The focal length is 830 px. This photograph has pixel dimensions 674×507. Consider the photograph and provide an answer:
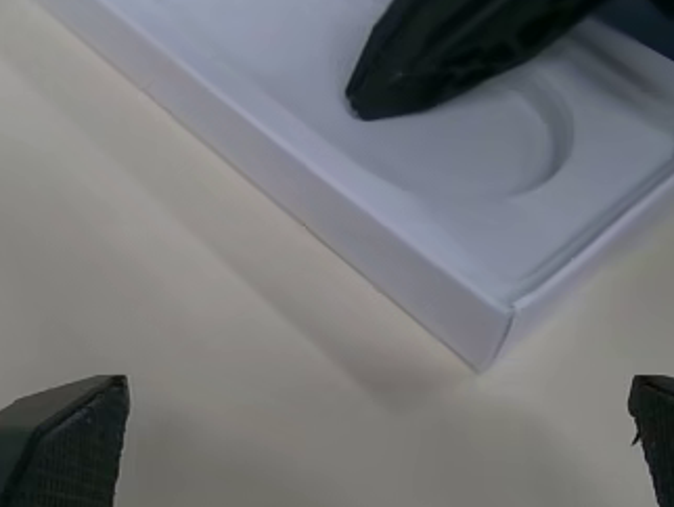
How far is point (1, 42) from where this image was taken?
21.5 cm

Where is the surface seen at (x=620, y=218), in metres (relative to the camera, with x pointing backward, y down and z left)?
(-0.178, -0.007, -0.060)

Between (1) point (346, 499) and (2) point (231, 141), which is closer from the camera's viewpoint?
(1) point (346, 499)

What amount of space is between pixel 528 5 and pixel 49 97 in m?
0.114

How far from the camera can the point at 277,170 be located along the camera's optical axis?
0.182 m

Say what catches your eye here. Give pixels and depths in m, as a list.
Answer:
- white box (266,168): 0.184 m

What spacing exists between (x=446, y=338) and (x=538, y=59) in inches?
3.44

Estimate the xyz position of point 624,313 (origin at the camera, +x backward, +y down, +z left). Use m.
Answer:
(-0.175, 0.013, -0.060)

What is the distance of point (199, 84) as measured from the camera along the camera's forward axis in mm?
193

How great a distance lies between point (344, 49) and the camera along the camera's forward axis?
21.7cm

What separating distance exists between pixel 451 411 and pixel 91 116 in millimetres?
111

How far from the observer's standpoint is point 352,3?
230 mm

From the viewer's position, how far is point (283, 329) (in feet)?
0.541

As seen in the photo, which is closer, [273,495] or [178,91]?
[273,495]

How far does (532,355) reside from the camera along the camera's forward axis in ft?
0.542

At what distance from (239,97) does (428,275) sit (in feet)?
0.203

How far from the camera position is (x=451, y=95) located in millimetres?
204
